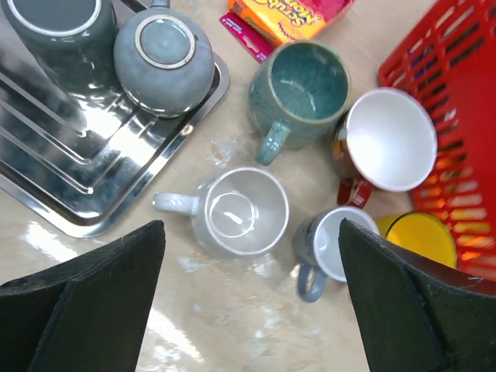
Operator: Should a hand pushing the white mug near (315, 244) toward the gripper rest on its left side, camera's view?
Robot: no
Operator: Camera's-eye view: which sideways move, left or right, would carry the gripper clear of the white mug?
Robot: left
